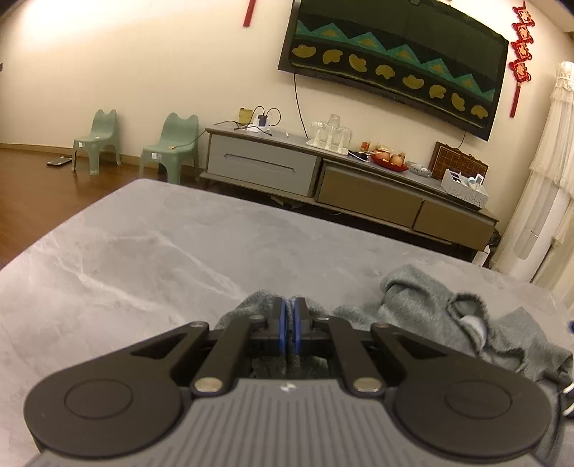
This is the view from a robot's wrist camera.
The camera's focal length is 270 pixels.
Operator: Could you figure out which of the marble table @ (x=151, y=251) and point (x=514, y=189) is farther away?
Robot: Point (x=514, y=189) is further.
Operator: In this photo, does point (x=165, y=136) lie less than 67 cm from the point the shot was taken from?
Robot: nope
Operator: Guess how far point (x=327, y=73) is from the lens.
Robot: The camera is 127 cm from point (x=327, y=73).
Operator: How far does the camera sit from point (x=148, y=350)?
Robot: Roughly 7 cm.
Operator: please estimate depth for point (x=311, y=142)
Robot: Depth: 138 cm.
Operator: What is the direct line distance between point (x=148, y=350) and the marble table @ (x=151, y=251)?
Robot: About 31 cm.
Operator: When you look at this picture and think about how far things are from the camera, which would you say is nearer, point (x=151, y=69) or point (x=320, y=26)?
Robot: Point (x=320, y=26), it seems.
